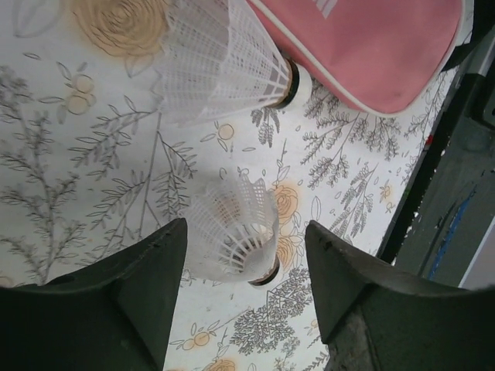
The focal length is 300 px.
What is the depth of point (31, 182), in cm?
14.6
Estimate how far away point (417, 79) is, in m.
0.190
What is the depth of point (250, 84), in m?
0.126
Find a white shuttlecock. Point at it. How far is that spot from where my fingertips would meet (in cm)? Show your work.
Where the fingertips would meet: pixel (244, 227), depth: about 14.9 cm
White shuttlecock: pixel (234, 232), depth: about 19.0 cm
Forward = object depth - fingertip depth = 19.0 - 14.9 = 4.1 cm
Right of the fingertips: about -0.7 cm
Down from the fingertips: about 0.8 cm
Distance = sqrt(forward^2 + right^2 + down^2) = sqrt(4.1^2 + (-0.7)^2 + 0.8^2) = 4.2 cm
